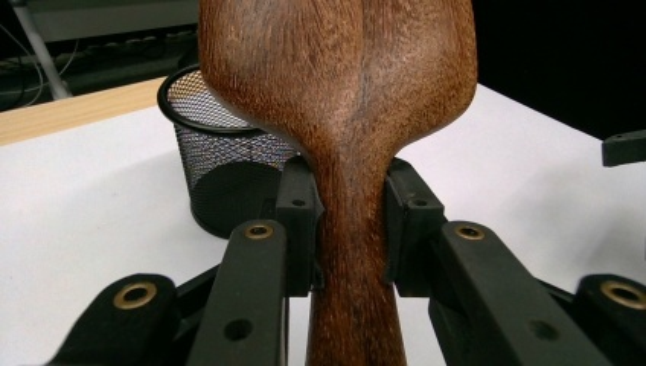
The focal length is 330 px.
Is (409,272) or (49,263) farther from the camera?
(49,263)

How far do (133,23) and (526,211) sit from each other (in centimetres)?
166.3

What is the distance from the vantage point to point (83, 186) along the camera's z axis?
26.2 cm

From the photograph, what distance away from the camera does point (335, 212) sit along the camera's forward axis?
8.5cm

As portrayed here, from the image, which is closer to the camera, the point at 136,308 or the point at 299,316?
the point at 136,308

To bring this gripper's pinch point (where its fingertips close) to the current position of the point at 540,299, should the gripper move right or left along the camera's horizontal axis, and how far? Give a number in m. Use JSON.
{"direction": "right", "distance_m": 0.025}

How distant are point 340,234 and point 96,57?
213.4 centimetres

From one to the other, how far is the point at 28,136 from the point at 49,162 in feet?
0.267

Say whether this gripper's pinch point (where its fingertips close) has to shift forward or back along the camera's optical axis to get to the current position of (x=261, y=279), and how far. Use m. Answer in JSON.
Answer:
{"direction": "back", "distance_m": 0.053}

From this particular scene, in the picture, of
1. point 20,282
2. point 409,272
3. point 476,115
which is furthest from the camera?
point 476,115

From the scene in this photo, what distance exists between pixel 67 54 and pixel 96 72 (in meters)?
0.152

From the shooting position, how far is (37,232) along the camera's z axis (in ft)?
0.751

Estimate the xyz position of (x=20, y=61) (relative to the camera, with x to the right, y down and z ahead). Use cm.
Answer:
(-138.7, -55.6, 150.7)

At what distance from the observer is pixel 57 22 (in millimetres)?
1257

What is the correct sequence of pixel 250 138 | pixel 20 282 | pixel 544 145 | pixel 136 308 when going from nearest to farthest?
1. pixel 136 308
2. pixel 250 138
3. pixel 20 282
4. pixel 544 145

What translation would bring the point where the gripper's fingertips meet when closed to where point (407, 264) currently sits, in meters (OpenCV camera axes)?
(0.010, 0.017, -0.035)

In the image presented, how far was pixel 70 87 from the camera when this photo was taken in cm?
149.8

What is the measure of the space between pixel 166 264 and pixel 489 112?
0.409 m

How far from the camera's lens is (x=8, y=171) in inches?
10.47

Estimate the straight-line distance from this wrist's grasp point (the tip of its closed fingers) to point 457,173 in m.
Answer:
0.250

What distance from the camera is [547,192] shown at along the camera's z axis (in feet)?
1.056

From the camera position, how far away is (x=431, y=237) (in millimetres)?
75

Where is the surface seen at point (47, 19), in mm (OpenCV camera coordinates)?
(-1035, -617, 1236)

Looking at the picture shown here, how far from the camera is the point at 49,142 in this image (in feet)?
0.967

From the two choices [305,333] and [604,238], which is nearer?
[305,333]

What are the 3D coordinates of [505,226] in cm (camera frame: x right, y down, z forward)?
(15.6, 3.7, 28.2)

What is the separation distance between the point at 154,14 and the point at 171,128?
1437mm
